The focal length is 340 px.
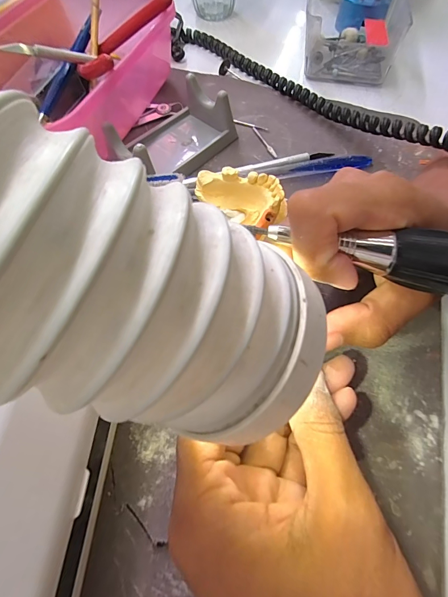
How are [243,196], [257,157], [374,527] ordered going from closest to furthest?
1. [374,527]
2. [243,196]
3. [257,157]

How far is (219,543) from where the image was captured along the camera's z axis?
119mm

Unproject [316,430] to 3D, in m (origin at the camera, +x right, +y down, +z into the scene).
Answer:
(0.036, 0.048, 0.132)

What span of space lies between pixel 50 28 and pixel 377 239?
1.206ft

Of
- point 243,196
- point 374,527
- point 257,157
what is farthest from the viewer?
point 257,157

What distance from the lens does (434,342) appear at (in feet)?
0.648

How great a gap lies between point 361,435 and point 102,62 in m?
0.280

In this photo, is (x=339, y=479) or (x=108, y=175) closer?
(x=108, y=175)

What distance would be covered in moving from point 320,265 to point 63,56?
263 mm

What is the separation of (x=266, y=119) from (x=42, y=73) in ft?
0.612

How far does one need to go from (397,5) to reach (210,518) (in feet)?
1.432

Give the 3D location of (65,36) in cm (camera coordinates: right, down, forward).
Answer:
(-15.4, -25.9, 32.1)

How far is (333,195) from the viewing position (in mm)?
119

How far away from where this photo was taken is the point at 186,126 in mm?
286

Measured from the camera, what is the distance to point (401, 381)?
0.627 feet

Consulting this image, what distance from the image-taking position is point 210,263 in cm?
7.4

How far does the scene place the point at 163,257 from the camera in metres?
0.066

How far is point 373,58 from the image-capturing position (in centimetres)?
30.6

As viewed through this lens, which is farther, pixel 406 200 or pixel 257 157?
pixel 257 157

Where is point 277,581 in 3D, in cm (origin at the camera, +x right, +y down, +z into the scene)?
(1.7, 7.9, 10.9)

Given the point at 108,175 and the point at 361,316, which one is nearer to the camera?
the point at 108,175

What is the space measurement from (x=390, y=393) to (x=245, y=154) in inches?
8.20

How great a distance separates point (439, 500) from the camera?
6.62 inches
